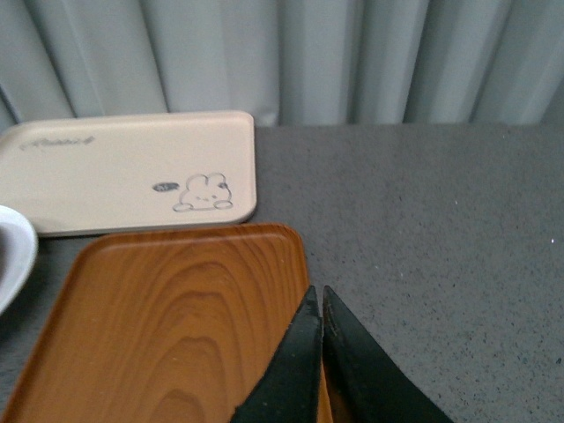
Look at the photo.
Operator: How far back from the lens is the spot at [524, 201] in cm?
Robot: 42.5 centimetres.
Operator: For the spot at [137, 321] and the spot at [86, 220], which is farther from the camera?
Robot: The spot at [86, 220].
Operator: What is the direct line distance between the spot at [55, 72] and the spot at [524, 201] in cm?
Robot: 67.4 centimetres.
